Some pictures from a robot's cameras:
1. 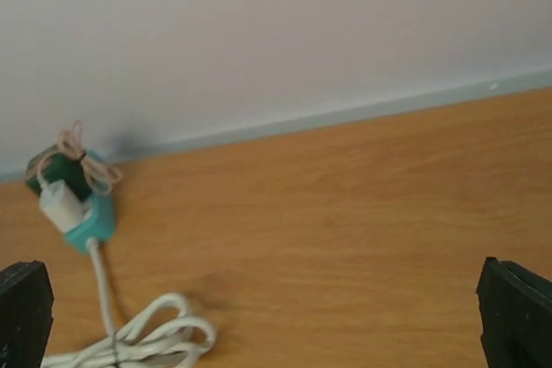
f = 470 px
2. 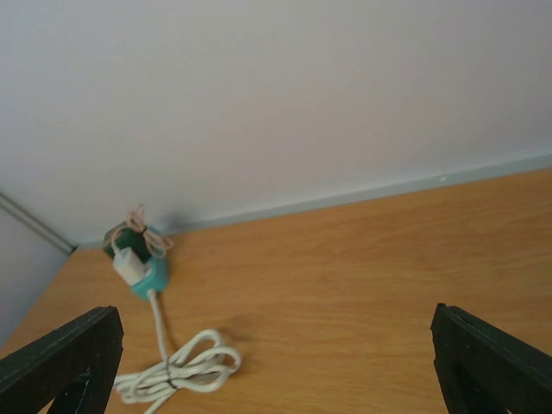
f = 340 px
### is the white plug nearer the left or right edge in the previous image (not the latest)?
left

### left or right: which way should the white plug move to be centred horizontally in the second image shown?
right

